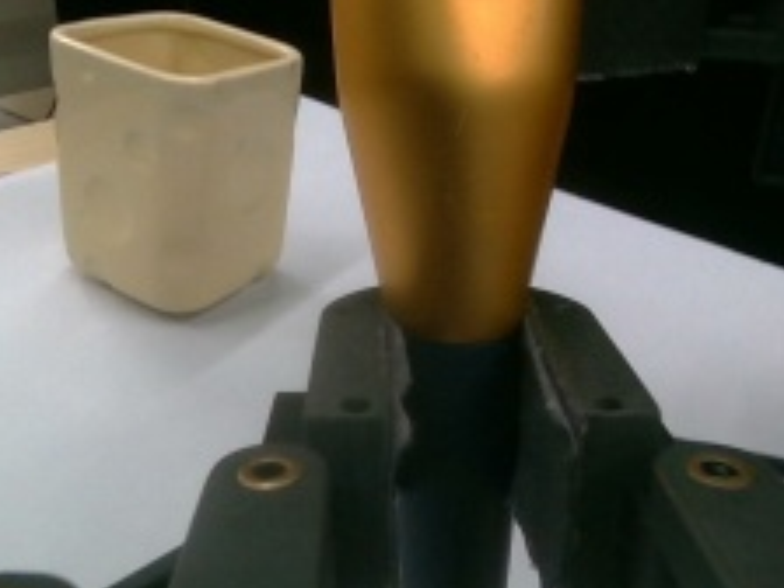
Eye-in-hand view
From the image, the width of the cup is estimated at 0.09 m.
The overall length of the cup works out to 0.14 m.
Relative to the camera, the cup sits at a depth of 0.27 m.
